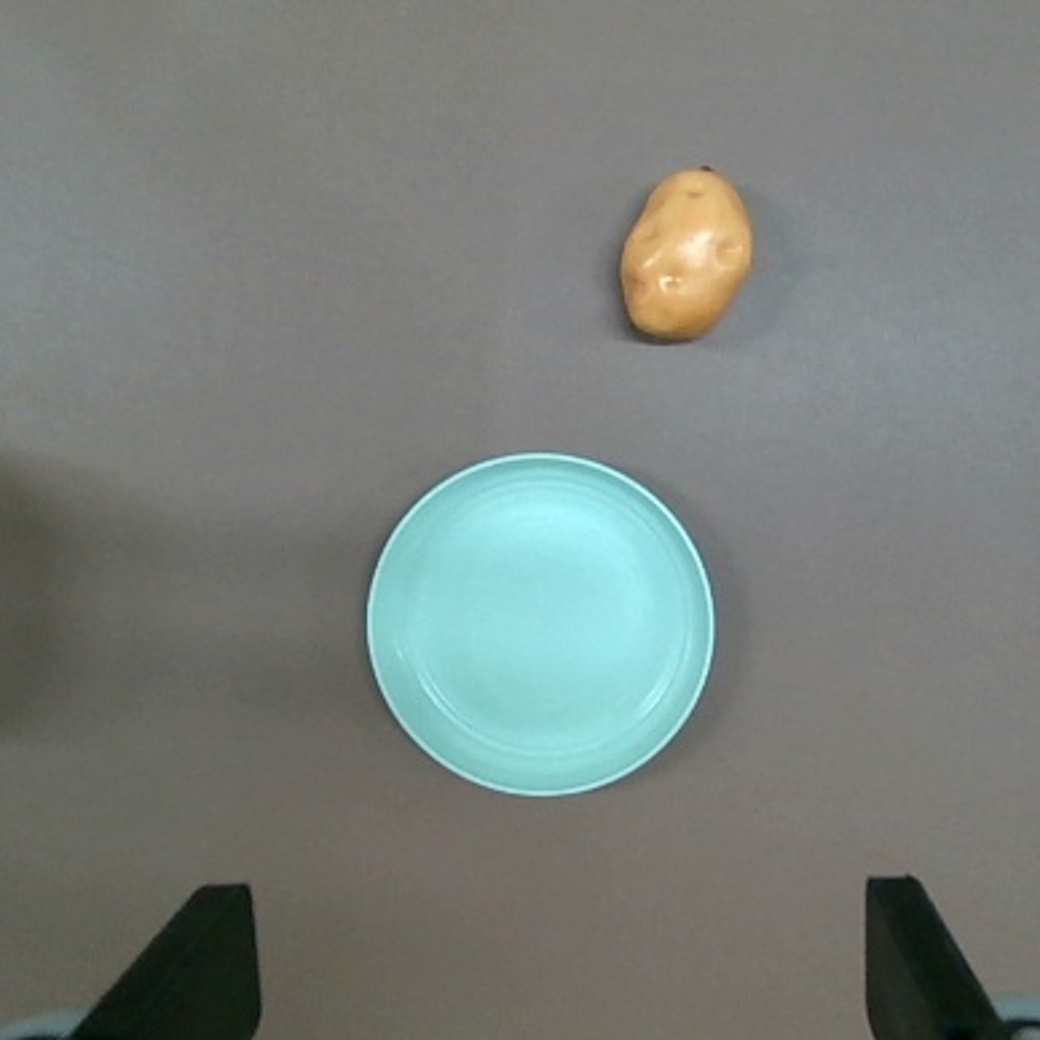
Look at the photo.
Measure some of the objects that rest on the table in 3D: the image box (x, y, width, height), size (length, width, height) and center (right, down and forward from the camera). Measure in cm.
- turquoise plate: [367, 453, 346, 343]; [19.6, 19.3, 1.9]; [1.3, 6.2, 61.0] cm

